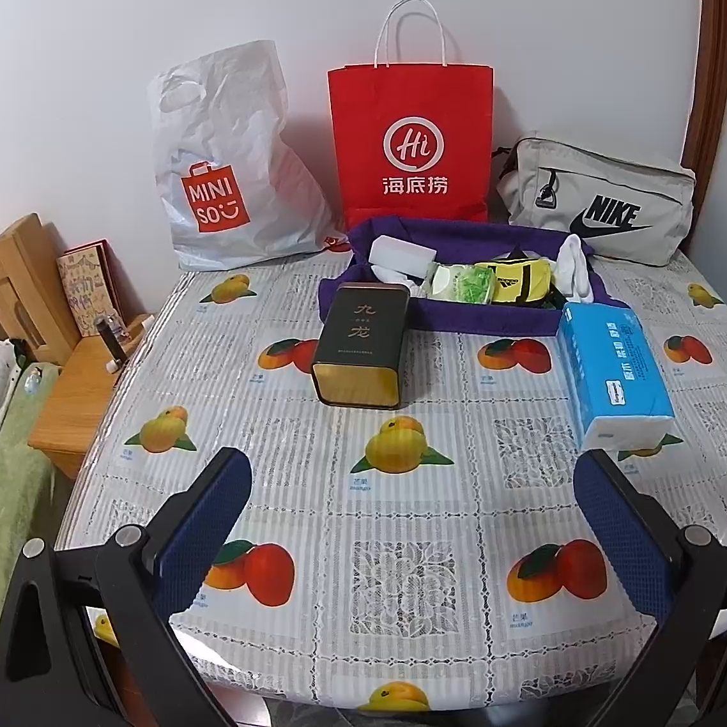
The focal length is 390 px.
Of the two objects, the white Miniso bag near column 228, row 165 and the dark tea tin near column 363, row 344, the one that is longer in reality is the white Miniso bag.
If the white Miniso bag near column 228, row 165 were picked up and set down at the white block near column 402, row 256, it would have traveled across the image to the right.
The way the purple fabric tray near column 483, row 322 must go, vertically in the frame, to land at the white Miniso bag near column 228, row 165 is up.
Looking at the image, the red paper bag near column 413, row 146 is positioned relative to the green packet in this vertical direction: up.
In the frame, the dark tea tin near column 363, row 344 relative to the purple fabric tray near column 483, row 322 is on the left.
Since the dark tea tin near column 363, row 344 won't move, the white sock must go to the left in the image to meet it.
Pushing the red paper bag near column 413, row 146 to the dark tea tin near column 363, row 344 moves it, in depth from the camera, closer
